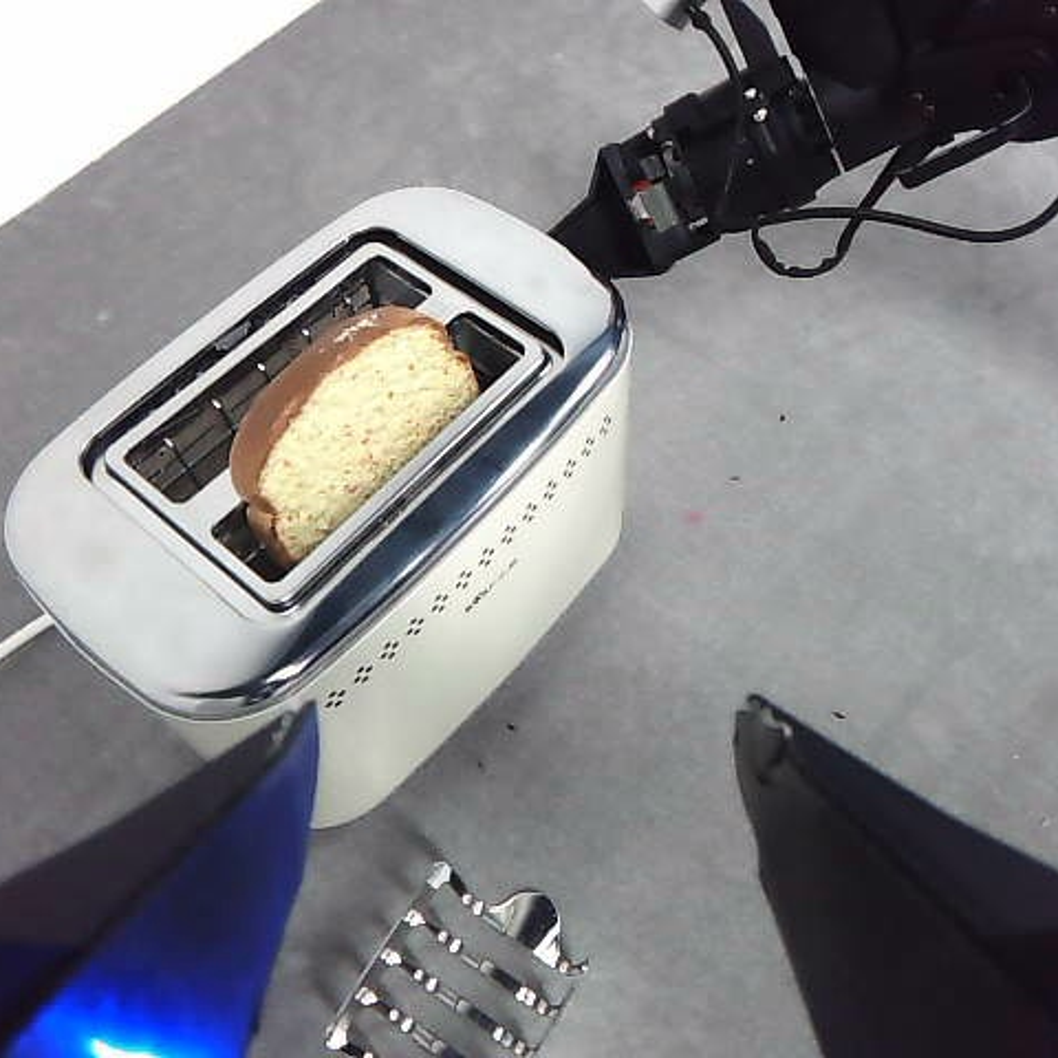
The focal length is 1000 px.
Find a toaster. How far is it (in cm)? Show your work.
Pixel: (393, 629)
Endpoints: (140, 698), (576, 262)
Apparent span = sqrt((576 - 140)**2 + (698 - 262)**2) = 617 px
Physical span ~ 25.1 cm
Distance = focal length * physical span / apparent span = 1000 * 25.1 / 617 = 40.7 cm
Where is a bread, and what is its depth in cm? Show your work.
Pixel: (378, 384)
Endpoints: (248, 506), (439, 327)
Apparent span = sqrt((439 - 248)**2 + (506 - 327)**2) = 262 px
Physical span ~ 9.9 cm
Distance = focal length * physical span / apparent span = 1000 * 9.9 / 262 = 37.8 cm
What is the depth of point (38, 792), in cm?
51.7
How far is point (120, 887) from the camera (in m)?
0.084
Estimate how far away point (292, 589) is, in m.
0.360
